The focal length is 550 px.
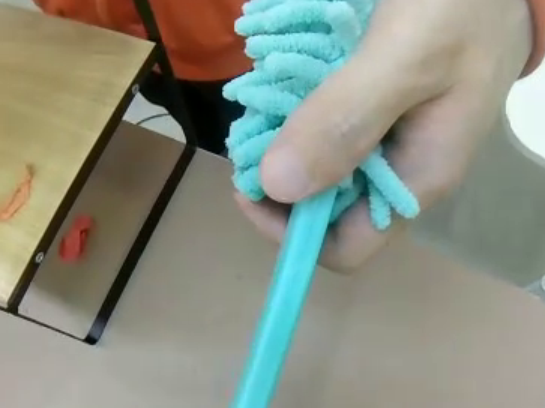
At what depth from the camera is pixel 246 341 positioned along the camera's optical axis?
44.6cm

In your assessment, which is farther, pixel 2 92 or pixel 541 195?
pixel 541 195

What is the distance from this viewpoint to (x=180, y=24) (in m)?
0.569

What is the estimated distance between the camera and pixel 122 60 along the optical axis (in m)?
0.359

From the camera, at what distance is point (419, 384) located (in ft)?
1.377

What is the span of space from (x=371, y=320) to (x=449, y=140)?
1.004ft

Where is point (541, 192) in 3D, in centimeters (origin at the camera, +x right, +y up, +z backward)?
(68.8, 4.5, -129.3)

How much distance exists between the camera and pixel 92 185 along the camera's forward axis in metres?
0.517

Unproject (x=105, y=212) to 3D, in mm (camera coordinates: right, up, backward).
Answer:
(-157, -6, -504)

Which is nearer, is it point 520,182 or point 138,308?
point 138,308

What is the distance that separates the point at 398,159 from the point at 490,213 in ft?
4.026

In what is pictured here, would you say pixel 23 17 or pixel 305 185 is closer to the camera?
pixel 305 185

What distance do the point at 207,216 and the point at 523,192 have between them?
106.3 cm

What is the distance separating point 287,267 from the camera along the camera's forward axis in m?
0.154

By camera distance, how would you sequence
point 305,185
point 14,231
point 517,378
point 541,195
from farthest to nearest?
point 541,195 → point 517,378 → point 14,231 → point 305,185

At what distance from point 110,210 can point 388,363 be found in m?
0.288

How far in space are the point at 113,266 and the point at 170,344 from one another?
92 mm

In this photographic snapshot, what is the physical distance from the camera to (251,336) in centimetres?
44.7

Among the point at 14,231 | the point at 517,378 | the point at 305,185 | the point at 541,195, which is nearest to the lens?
the point at 305,185

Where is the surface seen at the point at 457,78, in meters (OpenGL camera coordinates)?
(0.056, 0.039, -0.158)

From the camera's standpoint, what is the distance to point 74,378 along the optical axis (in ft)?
1.465

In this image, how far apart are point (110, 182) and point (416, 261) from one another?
29.4 cm

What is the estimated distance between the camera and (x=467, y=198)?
130.6 cm
